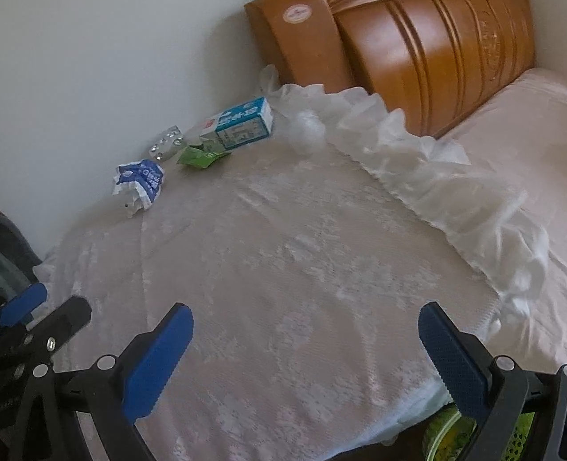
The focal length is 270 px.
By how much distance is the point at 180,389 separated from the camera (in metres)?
0.221

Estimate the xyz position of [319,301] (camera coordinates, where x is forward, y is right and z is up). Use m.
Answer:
(0.227, 0.030, -0.061)

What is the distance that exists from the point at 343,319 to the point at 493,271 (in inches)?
5.34

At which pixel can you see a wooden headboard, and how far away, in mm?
(416, 25), 460 mm

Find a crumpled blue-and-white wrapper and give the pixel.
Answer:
(139, 181)

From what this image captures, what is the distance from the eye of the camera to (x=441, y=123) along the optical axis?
2.158ft

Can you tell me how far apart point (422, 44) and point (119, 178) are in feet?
2.316

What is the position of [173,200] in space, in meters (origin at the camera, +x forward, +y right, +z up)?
(0.390, -0.167, 0.044)

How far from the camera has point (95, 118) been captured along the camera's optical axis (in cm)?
42.6

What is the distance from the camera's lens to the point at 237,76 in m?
0.516

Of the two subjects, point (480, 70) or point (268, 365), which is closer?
point (268, 365)

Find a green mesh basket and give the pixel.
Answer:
[506,459]

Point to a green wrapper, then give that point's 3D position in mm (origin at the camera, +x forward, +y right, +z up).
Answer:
[199, 156], at (373, -122, 105)

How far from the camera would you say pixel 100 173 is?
19.50 inches

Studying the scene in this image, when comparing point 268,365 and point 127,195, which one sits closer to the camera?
point 268,365

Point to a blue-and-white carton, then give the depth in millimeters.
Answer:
(244,121), 379 millimeters

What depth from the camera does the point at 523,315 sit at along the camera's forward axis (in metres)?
0.180

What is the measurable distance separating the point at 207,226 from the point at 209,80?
354 millimetres

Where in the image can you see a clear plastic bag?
[306,128]

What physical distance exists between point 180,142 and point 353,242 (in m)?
0.404

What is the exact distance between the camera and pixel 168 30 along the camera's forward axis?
39.2 cm

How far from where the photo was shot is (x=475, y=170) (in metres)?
0.218

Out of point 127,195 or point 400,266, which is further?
point 127,195
